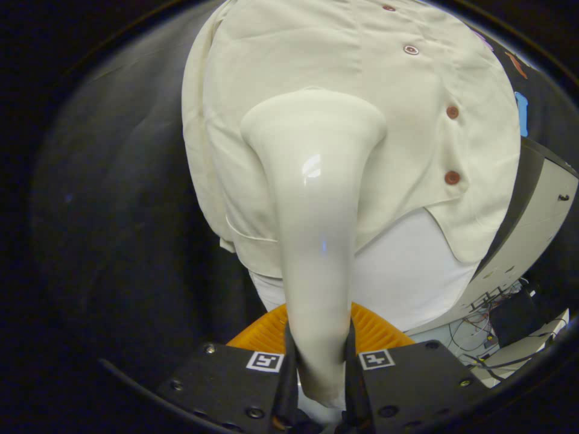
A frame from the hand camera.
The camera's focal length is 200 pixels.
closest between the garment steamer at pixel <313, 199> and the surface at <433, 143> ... the garment steamer at pixel <313, 199>
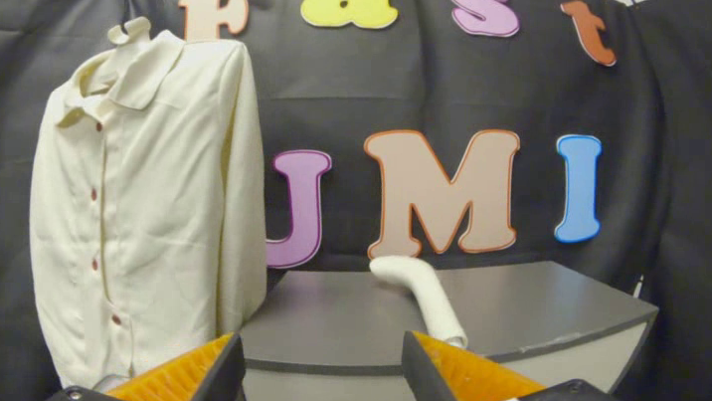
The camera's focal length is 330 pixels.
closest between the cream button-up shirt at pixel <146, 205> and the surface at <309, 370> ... the surface at <309, 370>
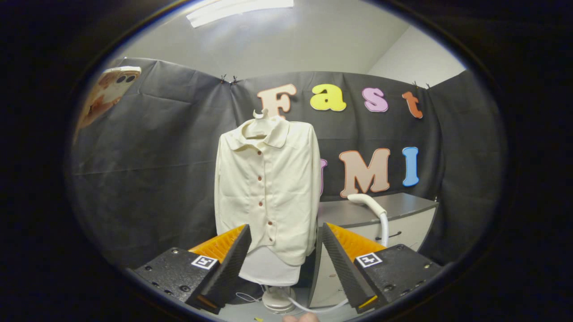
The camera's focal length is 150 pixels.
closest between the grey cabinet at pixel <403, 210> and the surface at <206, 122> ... the grey cabinet at pixel <403, 210>
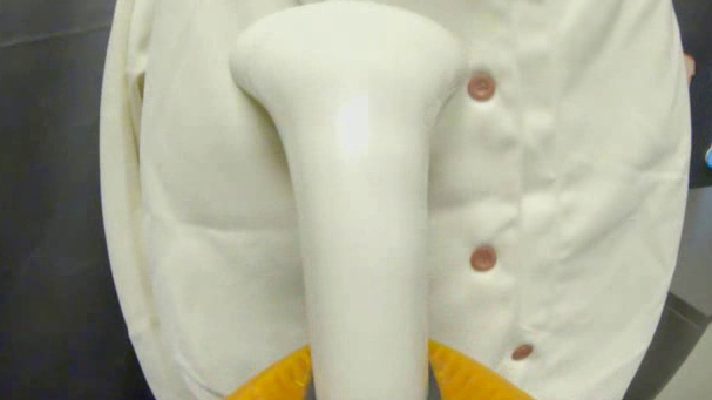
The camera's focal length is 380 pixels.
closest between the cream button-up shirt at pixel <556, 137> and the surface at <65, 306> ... the cream button-up shirt at pixel <556, 137>
